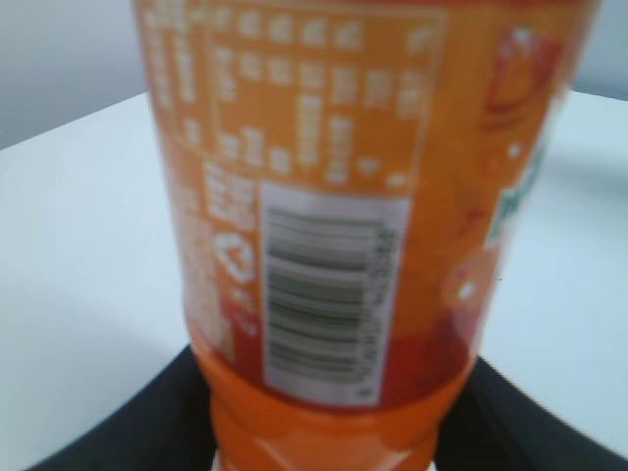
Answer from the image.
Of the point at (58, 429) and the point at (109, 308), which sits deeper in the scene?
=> point at (109, 308)
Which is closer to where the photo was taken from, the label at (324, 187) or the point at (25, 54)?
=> label at (324, 187)
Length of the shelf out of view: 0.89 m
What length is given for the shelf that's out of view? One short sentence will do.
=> The shelf's length is given as 0.89 m.
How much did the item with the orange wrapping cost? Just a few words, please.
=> Can't tell from the photo.
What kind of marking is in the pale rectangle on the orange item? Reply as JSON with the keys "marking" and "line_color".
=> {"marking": "barcode stripes", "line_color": "dark gray"}
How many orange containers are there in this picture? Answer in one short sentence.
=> There is one orange container.
